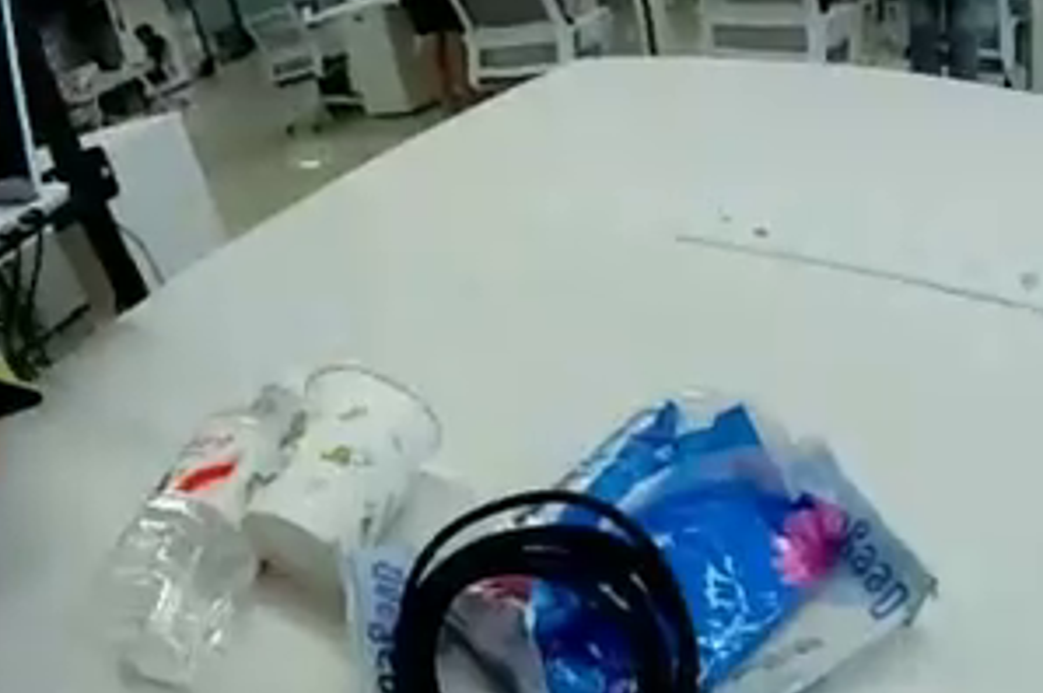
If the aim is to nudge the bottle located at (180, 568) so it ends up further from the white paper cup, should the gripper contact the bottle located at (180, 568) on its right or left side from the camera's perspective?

right

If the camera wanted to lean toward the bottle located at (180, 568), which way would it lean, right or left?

left

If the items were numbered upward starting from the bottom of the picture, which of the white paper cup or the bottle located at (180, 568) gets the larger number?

the white paper cup

